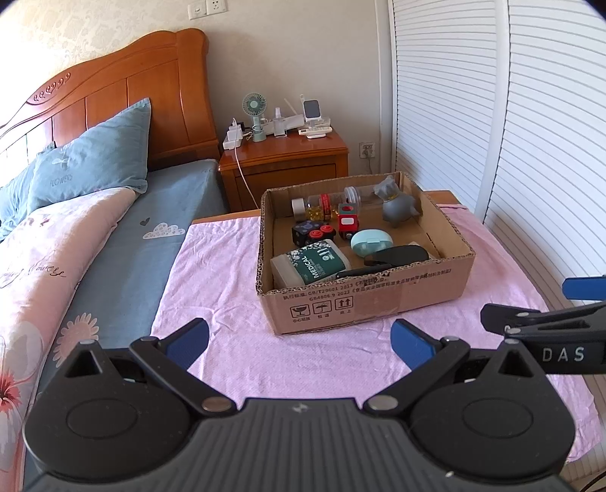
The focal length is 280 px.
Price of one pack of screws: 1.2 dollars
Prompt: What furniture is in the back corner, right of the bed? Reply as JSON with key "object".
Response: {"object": "wooden nightstand"}

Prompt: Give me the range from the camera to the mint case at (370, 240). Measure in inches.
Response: roughly 14.7 inches

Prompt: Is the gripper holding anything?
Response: No, the gripper's jaws are open and empty.

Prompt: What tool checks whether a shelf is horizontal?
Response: A spirit level

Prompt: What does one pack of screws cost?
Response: 1.2 dollars

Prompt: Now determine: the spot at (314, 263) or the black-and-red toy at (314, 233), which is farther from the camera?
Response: the black-and-red toy

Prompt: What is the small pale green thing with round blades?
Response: It is a small fan.

